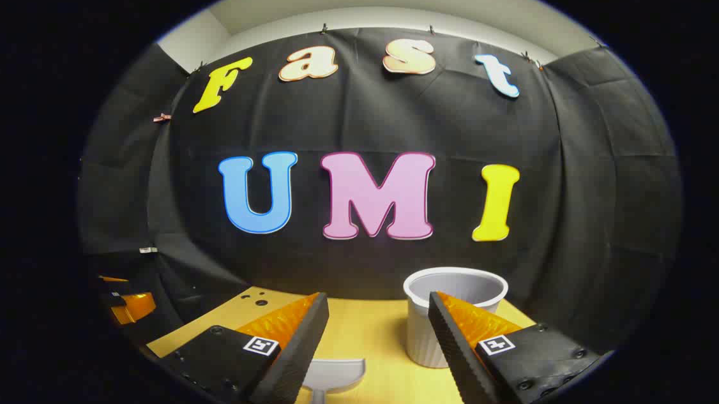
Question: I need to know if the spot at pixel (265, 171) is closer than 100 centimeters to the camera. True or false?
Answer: True

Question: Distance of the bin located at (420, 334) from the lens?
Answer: 29.9 centimeters

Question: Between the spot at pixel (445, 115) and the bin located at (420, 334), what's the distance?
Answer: 74.0 centimeters

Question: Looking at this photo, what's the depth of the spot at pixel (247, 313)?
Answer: 56.2 centimeters

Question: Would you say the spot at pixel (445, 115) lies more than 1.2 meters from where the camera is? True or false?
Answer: False

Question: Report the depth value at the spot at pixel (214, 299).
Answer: 68.1 centimeters

